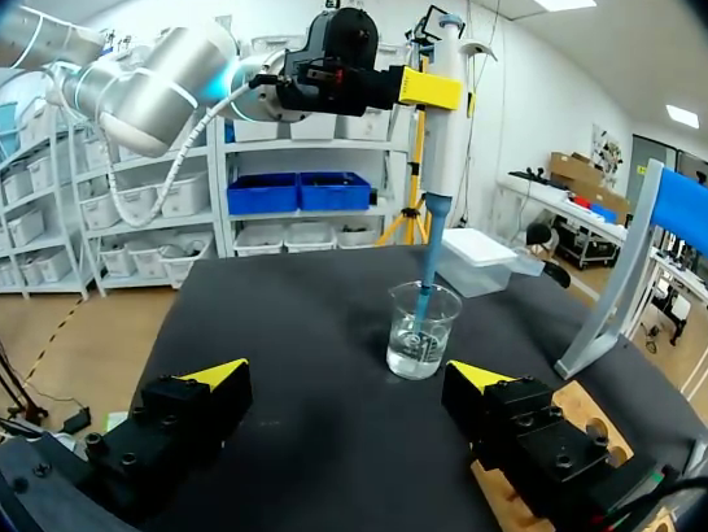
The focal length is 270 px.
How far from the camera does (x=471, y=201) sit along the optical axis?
2.481 m

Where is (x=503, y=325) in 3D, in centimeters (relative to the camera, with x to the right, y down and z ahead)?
(20.9, 8.2, 33.5)

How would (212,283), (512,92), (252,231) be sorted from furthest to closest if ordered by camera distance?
(512,92), (252,231), (212,283)

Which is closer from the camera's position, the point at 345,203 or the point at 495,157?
the point at 345,203

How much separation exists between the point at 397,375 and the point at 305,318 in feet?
0.459

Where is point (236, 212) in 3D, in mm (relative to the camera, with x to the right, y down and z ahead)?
(-688, -318, 1486)

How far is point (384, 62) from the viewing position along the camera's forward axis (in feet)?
4.287

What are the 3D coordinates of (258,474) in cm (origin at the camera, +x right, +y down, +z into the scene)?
(-7.2, 16.0, 15.5)

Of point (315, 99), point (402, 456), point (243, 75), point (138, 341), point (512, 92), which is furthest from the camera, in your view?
point (512, 92)

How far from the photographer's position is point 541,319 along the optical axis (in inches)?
13.43

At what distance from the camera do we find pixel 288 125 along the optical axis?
1.426 meters

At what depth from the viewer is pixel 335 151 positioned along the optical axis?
6.530 feet

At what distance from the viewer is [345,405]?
0.227 meters

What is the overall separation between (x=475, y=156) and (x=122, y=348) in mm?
3136

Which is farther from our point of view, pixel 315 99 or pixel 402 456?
pixel 315 99

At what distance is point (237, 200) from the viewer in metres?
1.445

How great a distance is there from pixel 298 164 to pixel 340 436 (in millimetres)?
2052

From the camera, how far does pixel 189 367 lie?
0.794 ft

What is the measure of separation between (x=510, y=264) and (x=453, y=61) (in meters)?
0.350

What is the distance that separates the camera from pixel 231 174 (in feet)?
5.496

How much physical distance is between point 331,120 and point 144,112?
1319 millimetres

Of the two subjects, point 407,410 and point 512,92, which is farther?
point 512,92

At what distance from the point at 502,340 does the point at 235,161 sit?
6.602 feet
